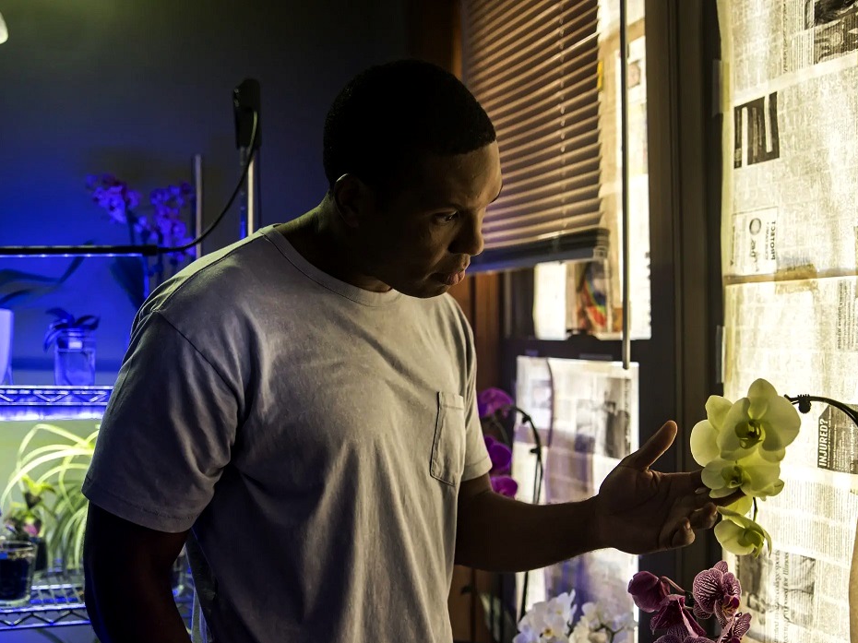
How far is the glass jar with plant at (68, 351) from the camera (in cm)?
205.9
